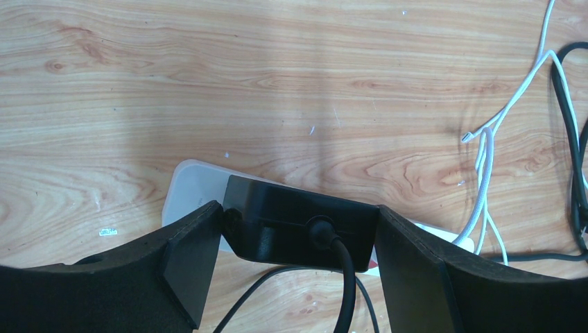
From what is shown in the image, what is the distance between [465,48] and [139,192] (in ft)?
0.954

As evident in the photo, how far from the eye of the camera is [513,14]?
0.288m

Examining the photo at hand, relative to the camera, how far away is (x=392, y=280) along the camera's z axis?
11.5 cm

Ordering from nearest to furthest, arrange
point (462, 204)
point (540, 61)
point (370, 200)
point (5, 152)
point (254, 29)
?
1. point (5, 152)
2. point (254, 29)
3. point (370, 200)
4. point (462, 204)
5. point (540, 61)

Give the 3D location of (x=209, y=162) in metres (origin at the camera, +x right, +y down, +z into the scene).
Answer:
(-0.058, -0.004, 0.194)

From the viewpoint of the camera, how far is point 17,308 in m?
0.045

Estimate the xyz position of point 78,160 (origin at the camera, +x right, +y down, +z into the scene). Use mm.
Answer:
(-124, -5, 166)

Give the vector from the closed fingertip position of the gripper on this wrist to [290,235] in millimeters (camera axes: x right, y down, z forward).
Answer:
(-3, 8, -28)

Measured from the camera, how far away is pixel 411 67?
0.814ft

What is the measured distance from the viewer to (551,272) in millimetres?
358

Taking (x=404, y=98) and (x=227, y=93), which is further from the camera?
(x=404, y=98)

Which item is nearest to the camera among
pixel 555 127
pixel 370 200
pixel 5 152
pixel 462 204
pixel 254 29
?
pixel 5 152

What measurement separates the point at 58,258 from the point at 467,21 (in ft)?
1.166

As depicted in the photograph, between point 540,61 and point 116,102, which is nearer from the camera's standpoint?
point 116,102

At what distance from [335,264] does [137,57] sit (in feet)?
0.518

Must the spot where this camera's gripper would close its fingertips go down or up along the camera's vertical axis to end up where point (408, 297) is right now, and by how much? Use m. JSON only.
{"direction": "down", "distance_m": 0.024}

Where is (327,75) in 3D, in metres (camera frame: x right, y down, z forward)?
(0.021, -0.069, 0.220)

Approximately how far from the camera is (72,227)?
0.168m

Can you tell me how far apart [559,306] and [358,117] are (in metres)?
0.197

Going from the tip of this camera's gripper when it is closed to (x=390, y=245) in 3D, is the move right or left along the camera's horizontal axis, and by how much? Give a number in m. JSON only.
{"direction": "right", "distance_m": 0.037}

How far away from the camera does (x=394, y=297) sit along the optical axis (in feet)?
0.365

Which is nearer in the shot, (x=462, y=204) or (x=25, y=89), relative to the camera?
(x=25, y=89)

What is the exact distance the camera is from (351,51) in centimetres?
22.5

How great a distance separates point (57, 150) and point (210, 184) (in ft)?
0.272

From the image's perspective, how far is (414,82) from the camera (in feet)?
0.824

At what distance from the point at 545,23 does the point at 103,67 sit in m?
0.402

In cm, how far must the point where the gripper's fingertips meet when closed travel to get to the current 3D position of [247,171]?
6.7
